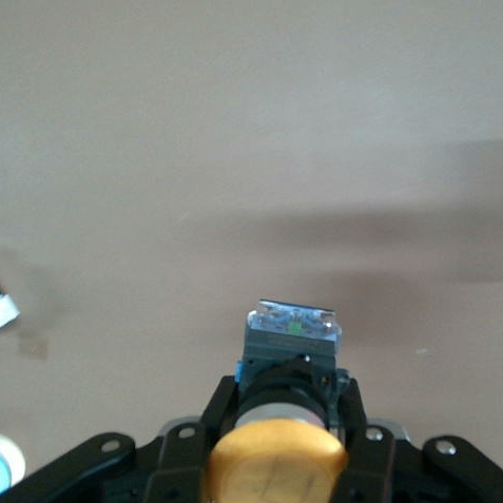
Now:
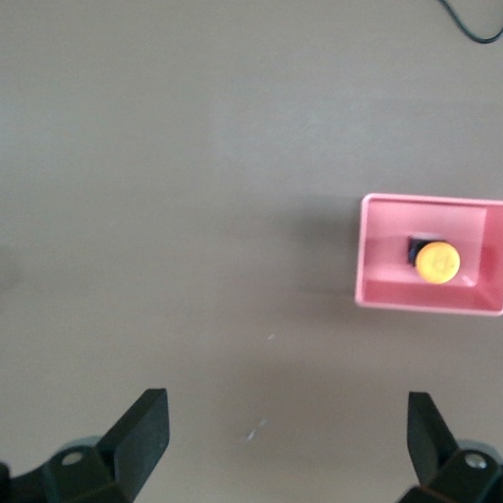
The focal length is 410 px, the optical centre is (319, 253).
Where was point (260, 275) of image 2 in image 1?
[410, 266]
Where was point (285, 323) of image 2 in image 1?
[448, 331]
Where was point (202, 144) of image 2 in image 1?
[314, 84]
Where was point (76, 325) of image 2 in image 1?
[147, 364]
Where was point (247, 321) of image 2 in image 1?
[393, 333]
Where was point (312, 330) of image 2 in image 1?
[489, 337]
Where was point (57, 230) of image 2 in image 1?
[110, 234]
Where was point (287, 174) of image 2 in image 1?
[442, 114]
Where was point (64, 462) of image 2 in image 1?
on the gripper
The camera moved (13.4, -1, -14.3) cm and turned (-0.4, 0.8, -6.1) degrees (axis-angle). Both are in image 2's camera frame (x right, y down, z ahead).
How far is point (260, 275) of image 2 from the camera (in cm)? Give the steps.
Match in image 1: (410, 266)
Lens distortion: small
With the camera's turn undone = (410, 266) rotated by (0.4, -0.8, 6.1) degrees = (402, 272)
Shift in x = 402 - 260 = 142 px
Pixels from centre = 402 - 319 = 83 px
Depth = (focal length · move right - pixels from centre · move ahead) / shift = (410 · 13.4 - 83 · (-14.3)) / 142 = (5494 - (-1186.9)) / 142 = 6680.9 / 142 = 47.0 cm
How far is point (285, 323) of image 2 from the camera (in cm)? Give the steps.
Match in image 1: (448, 331)
Lens distortion: small
With the camera's turn undone = (448, 331) rotated by (0.4, -0.8, 6.1) degrees = (433, 341)
Shift in x = 433 - 285 = 148 px
Pixels from centre = 433 - 319 = 114 px
Depth = (focal length · move right - pixels from centre · move ahead) / shift = (410 · 13.4 - 114 · (-14.3)) / 148 = (5494 - (-1630.2)) / 148 = 7124.2 / 148 = 48.1 cm
